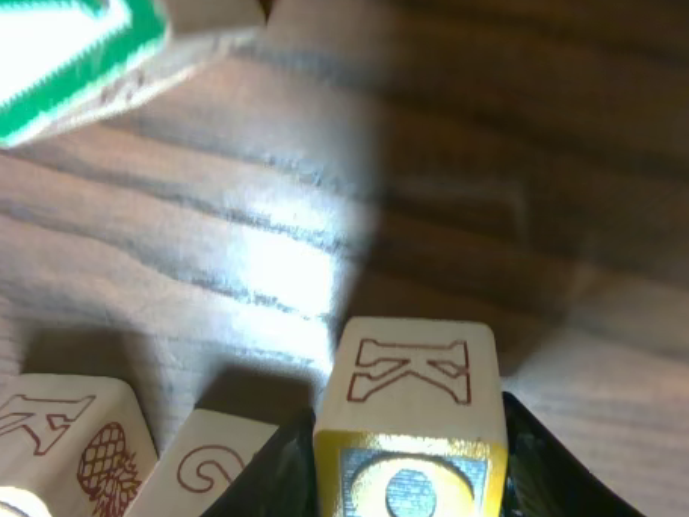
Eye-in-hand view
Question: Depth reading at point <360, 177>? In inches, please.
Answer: 3.4 inches

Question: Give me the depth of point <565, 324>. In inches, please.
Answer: 3.6 inches

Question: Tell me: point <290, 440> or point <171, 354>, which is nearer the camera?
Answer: point <290, 440>

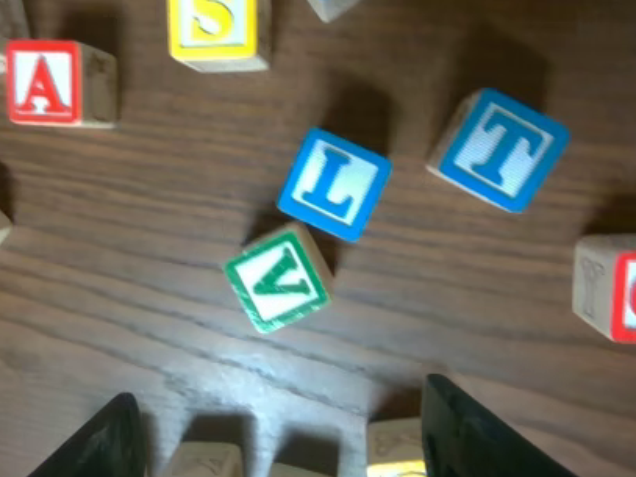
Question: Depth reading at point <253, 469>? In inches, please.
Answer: 8.9 inches

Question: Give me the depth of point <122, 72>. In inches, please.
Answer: 7.9 inches

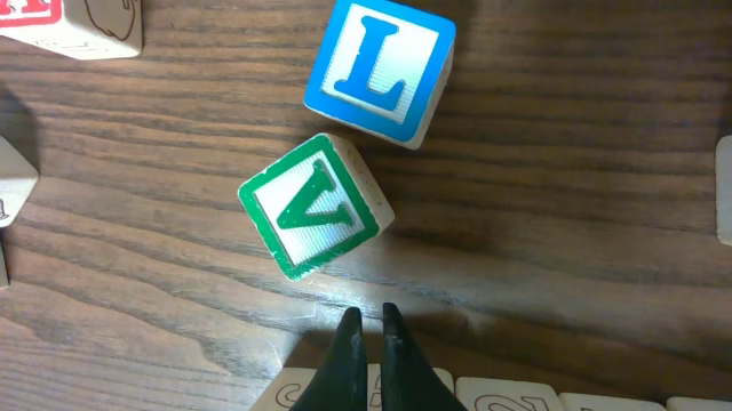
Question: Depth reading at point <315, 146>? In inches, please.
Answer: 3.7 inches

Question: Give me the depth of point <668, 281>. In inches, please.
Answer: 4.2 inches

